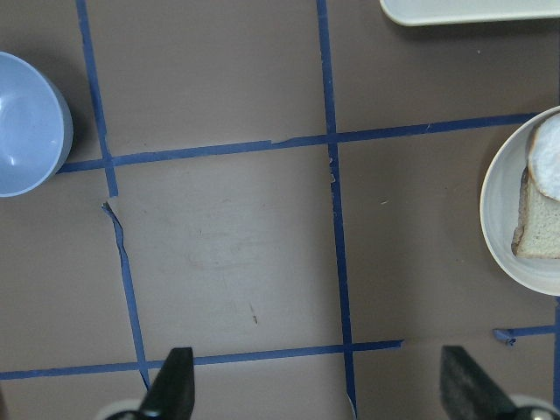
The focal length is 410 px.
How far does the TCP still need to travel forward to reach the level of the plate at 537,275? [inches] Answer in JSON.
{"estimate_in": 10.8}
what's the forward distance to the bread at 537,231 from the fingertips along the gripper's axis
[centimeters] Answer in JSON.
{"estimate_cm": 26.7}
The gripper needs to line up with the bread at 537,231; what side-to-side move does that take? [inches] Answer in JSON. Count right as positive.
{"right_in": 9.9}
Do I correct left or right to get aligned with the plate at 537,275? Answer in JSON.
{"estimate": "right"}
